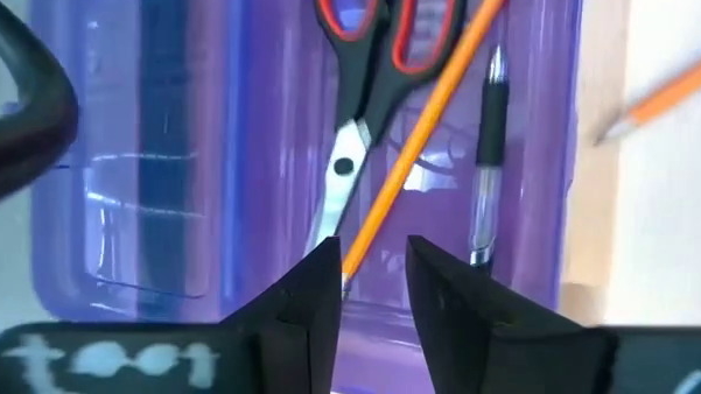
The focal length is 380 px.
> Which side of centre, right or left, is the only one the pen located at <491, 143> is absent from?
Left.
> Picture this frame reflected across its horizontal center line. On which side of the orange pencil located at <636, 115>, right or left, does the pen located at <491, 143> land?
Left.
